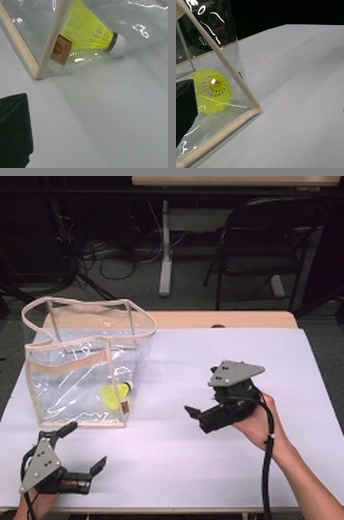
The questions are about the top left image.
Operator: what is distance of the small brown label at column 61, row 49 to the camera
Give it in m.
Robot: That's 0.286 meters.
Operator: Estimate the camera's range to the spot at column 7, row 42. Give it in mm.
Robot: About 345 millimeters from the camera.
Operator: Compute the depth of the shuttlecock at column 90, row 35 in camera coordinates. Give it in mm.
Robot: Somewhere near 307 millimeters.
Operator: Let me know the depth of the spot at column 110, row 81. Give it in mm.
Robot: 308 millimeters.
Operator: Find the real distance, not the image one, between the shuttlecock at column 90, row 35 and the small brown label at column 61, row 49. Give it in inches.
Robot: Approximately 1.7 inches.
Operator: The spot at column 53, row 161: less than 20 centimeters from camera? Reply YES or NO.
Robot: NO
